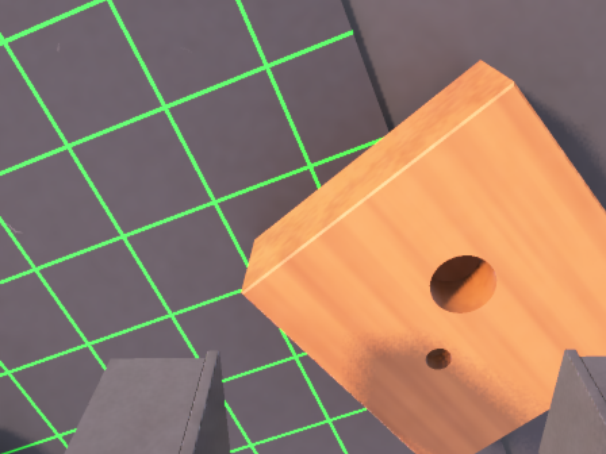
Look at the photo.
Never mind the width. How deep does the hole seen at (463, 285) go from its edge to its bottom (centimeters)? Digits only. 1.4
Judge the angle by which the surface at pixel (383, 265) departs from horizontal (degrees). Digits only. 0
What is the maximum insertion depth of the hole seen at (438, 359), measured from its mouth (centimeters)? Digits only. 0.5
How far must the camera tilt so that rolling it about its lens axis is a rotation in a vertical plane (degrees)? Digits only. 64
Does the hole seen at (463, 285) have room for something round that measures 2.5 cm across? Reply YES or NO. NO
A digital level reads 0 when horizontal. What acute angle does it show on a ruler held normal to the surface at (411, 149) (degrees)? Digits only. 0
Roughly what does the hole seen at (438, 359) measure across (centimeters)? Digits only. 0.6
